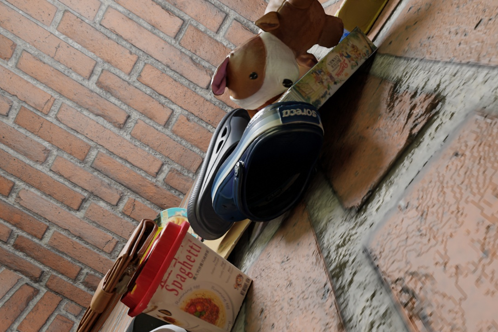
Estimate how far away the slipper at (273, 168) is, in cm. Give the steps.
Edges: (309, 103), (233, 221)
True span across the line of sight ≈ 17.4 cm
Span in pixels = sqrt((309 - 233)^2 + (221 - 103)^2) = 140 px
Focal length ≈ 420 px
Distance from the camera = focal length * true span / span in pixels = 420 * 17.4 / 140 = 52.2 cm
